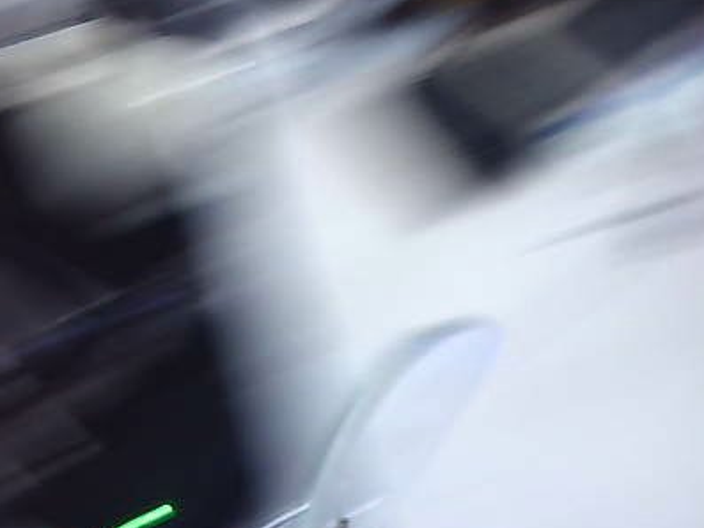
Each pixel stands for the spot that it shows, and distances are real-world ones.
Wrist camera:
est. distance point (648, 458) to point (495, 194) - 35 centimeters
range to point (575, 473) - 48 centimeters
point (610, 107) depth from viewpoint - 71 centimeters
far object point (648, 458) vs point (603, 333) - Point (603, 333)
point (236, 178) depth from viewpoint - 119 centimeters
point (566, 475) z distance from camera - 48 centimeters
